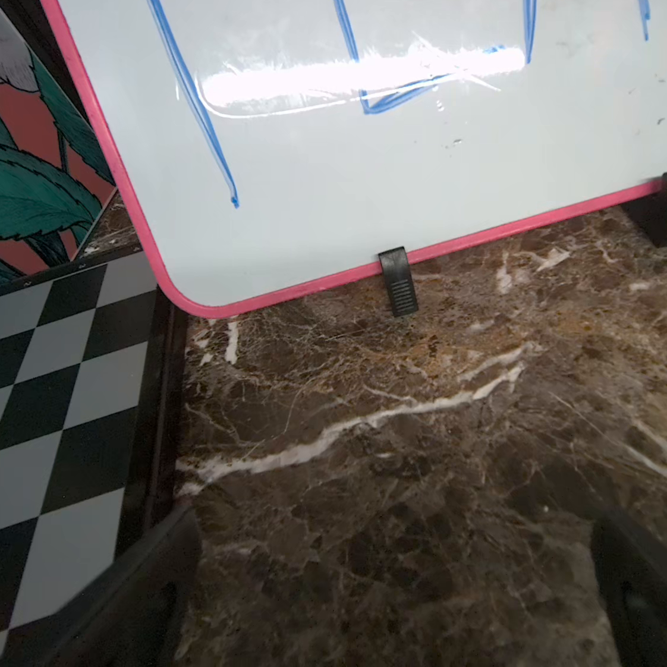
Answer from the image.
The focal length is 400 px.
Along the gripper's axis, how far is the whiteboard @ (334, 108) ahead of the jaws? approx. 132mm
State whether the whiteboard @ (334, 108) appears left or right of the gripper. left
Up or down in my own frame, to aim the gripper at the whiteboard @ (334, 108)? up
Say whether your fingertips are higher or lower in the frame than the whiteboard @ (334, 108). lower
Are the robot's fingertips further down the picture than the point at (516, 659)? no
